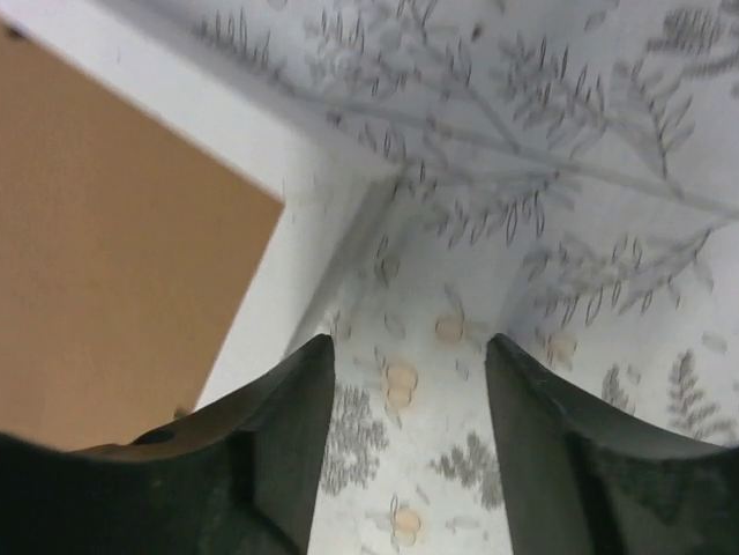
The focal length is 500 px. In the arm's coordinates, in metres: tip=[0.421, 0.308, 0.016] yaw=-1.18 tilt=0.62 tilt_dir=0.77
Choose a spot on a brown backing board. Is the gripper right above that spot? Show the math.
Brown backing board: at (92, 231)
Going straight down, the gripper lands at: (417, 332)
Offset right in the image: about -0.102 m
Offset up in the image: about 0.031 m
Image right, in the arm's axes = (cos(yaw), sin(yaw)) = (cos(-1.18), sin(-1.18)) = (0.381, -0.925)
Image up, in the arm's axes = (-sin(yaw), cos(yaw)) = (0.925, 0.381)
Move = offset right * image right + offset up * image up = -0.102 * (0.381, -0.925) + 0.031 * (0.925, 0.381) = (-0.010, 0.106) m
Goal = tip + move = (0.421, 0.308) + (-0.010, 0.106) = (0.411, 0.414) m
Length of the move = sqrt((-0.010)^2 + 0.106^2) = 0.106 m
Lined up (within 0.02 m)? 0.106 >= 0.02, so no
